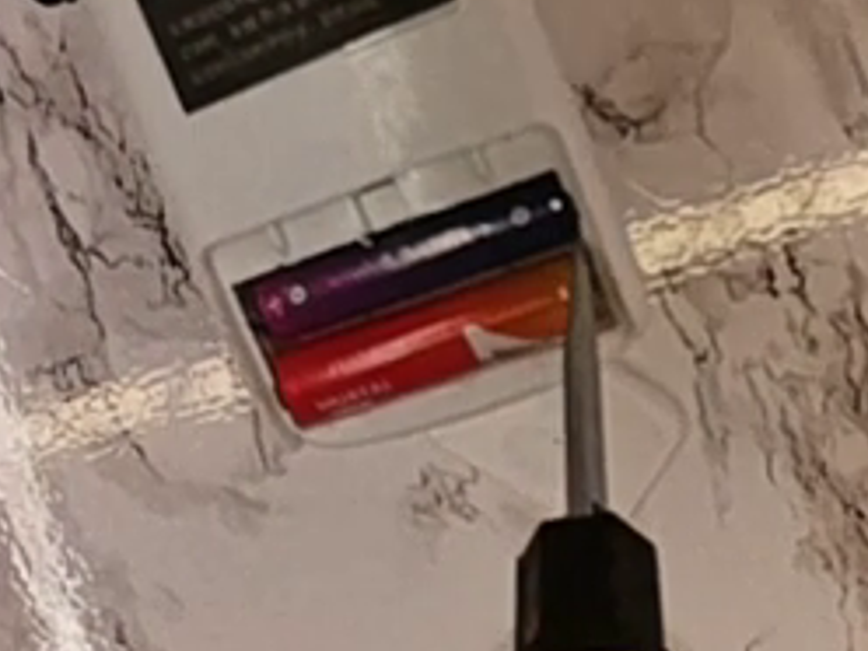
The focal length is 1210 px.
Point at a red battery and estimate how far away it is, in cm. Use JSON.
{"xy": [358, 369], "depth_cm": 15.3}
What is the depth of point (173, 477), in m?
0.25
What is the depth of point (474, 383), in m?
0.15
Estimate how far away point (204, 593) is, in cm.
25.0
